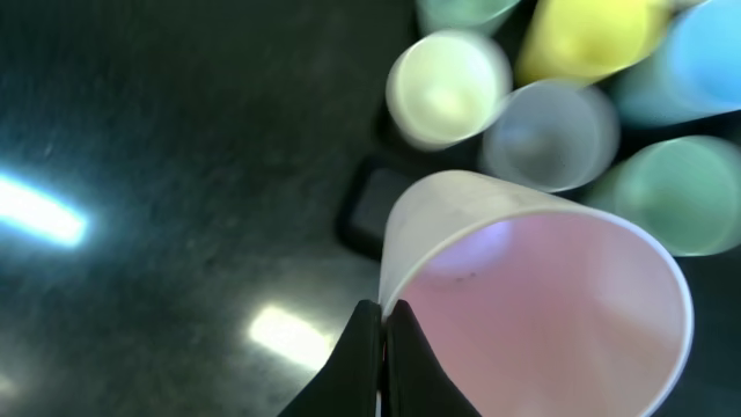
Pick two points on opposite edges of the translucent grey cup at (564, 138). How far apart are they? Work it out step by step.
Actual size ≈ 8.1 cm
Edge pixels: (495, 121), (617, 151)
Size in the image = √((617 - 495)² + (151 - 121)²) = 126 px
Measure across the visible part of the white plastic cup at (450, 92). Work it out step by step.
Actual size ≈ 7.5 cm
Edge pixels: (424, 39), (472, 136)
Size in the image = √((472 - 424)² + (136 - 39)²) = 108 px
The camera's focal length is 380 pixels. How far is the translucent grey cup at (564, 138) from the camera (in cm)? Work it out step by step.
Distance from the camera = focal length × actual size / size in the image = 380 × 8.1 / 126 = 24.4 cm
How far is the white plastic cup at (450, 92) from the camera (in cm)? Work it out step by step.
Distance from the camera = focal length × actual size / size in the image = 380 × 7.5 / 108 = 26.4 cm
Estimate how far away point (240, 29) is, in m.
0.365
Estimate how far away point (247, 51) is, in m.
0.362
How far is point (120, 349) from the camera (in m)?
0.355
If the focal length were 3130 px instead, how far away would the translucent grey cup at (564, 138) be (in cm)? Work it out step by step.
Distance from the camera = focal length × actual size / size in the image = 3130 × 8.1 / 126 = 201.2 cm
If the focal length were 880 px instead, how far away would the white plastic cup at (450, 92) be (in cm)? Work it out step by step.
Distance from the camera = focal length × actual size / size in the image = 880 × 7.5 / 108 = 61.1 cm
